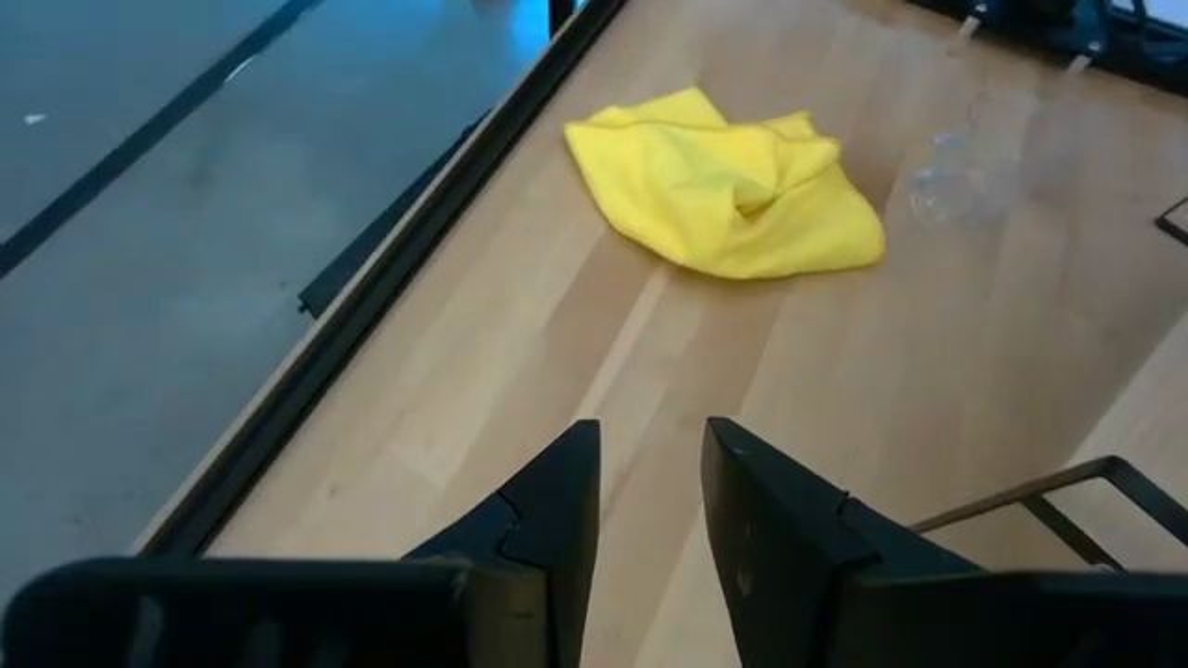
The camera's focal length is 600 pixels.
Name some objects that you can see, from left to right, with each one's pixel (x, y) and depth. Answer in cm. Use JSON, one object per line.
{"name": "black metal wire frame", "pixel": [219, 490], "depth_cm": 34.2}
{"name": "yellow cloth", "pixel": [706, 193], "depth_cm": 40.8}
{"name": "clear plastic cup", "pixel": [958, 186], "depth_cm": 50.0}
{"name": "black metal wire frame", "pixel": [1118, 472], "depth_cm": 20.3}

